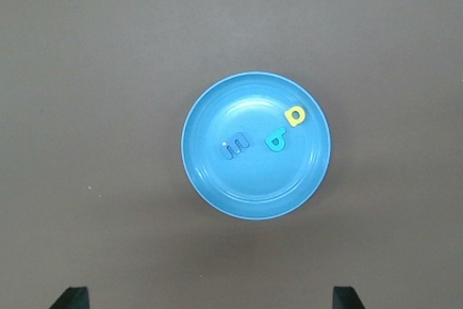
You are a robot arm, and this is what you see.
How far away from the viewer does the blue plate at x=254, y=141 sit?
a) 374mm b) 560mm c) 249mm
b

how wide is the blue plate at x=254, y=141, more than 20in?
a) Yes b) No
b

